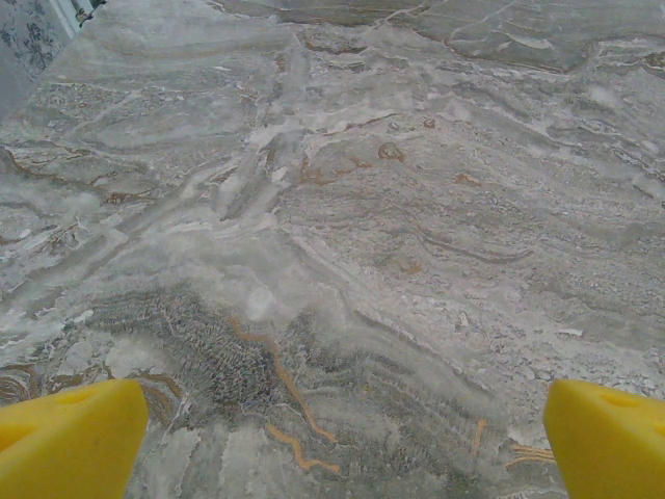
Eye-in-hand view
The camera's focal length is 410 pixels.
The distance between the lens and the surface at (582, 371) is 150 mm.
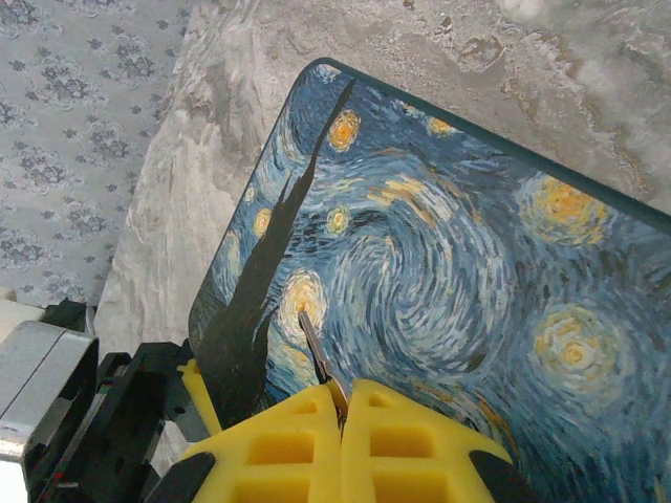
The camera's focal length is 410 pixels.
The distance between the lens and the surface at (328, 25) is 270 mm.
